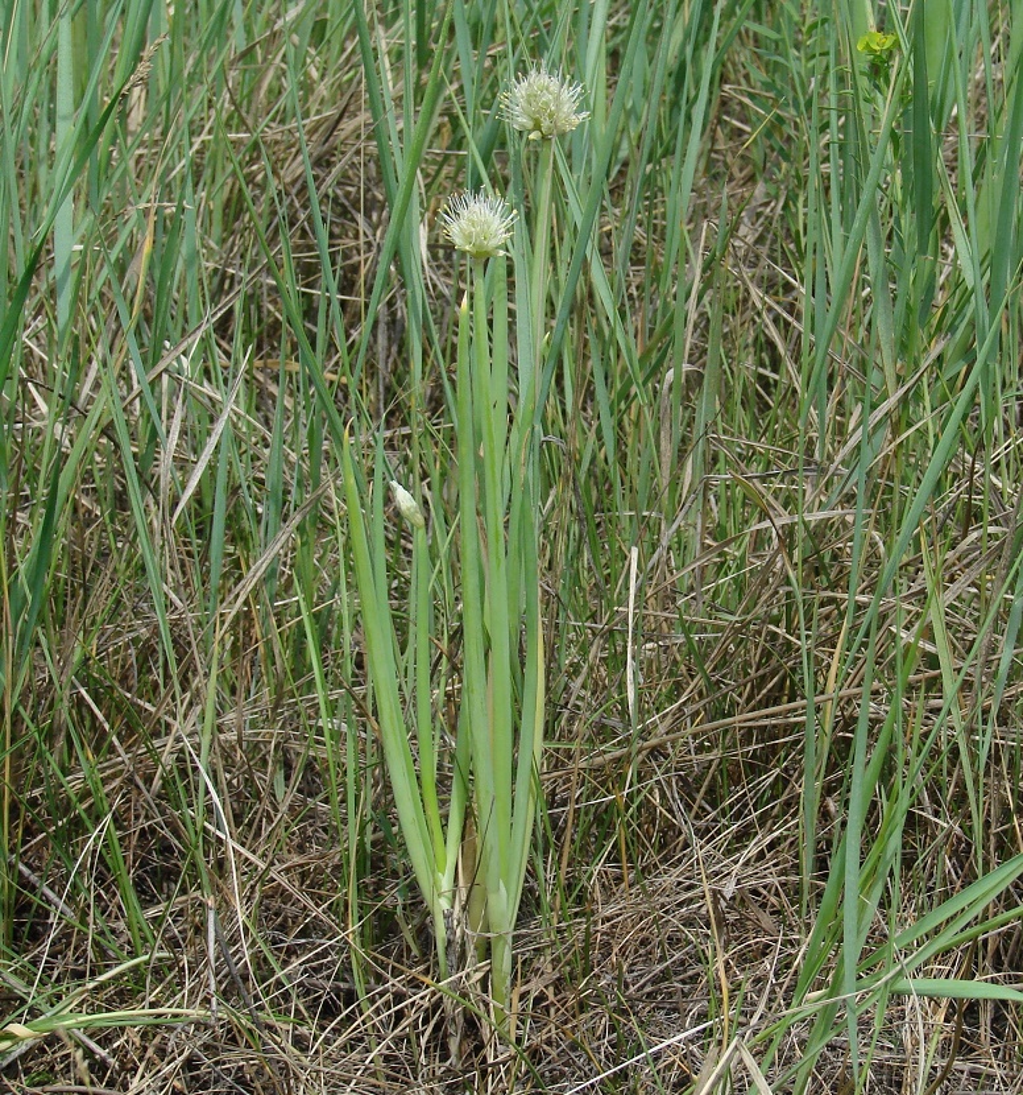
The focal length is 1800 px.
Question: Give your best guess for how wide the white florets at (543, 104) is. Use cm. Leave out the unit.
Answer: 3.9

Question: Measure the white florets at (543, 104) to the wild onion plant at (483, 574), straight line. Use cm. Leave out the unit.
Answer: 21.8

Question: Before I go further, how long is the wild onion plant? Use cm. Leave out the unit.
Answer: 40.5

